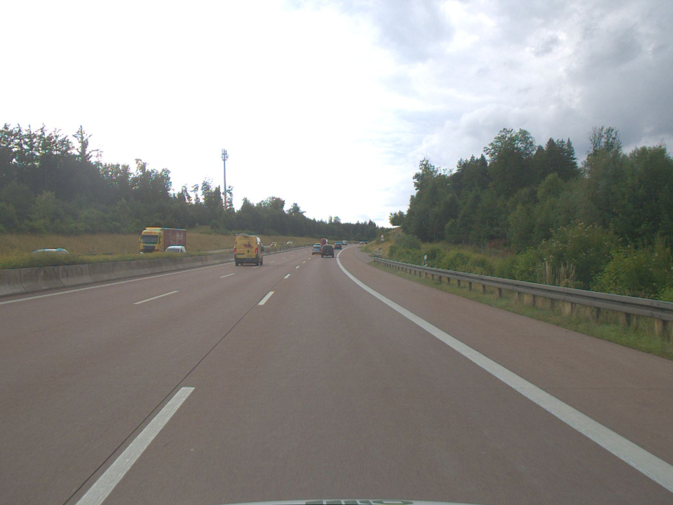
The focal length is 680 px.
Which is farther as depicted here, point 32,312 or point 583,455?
point 32,312

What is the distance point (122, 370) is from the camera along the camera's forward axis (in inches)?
333

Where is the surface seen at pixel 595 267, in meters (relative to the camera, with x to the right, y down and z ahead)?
(7.92, 0.44, 20.95)

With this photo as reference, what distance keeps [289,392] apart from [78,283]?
22.5 m

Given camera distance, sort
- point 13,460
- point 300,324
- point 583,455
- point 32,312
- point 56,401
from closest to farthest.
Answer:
point 13,460
point 583,455
point 56,401
point 300,324
point 32,312

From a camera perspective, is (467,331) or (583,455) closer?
(583,455)

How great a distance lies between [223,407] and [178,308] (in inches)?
447

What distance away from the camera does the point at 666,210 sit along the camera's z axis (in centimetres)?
6501

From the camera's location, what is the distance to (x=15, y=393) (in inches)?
280

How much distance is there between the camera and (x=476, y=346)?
11.1m

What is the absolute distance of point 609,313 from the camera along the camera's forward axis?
45.9 ft

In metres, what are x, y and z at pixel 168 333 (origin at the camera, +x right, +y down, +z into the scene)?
(-3.11, 1.42, 12.48)

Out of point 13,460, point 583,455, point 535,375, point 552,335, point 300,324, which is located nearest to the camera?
point 13,460

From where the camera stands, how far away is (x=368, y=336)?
1219cm

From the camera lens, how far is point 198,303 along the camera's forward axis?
62.7ft

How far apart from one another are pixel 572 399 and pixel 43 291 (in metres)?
21.0

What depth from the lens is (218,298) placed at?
69.3ft

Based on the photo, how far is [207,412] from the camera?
642 cm

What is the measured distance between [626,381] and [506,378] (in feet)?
4.60

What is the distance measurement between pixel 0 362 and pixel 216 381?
3.42 metres

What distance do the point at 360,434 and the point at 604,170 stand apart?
7248 cm

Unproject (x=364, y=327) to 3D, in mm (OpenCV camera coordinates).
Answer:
(556, 1445, 13721)

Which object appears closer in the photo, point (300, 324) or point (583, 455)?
point (583, 455)
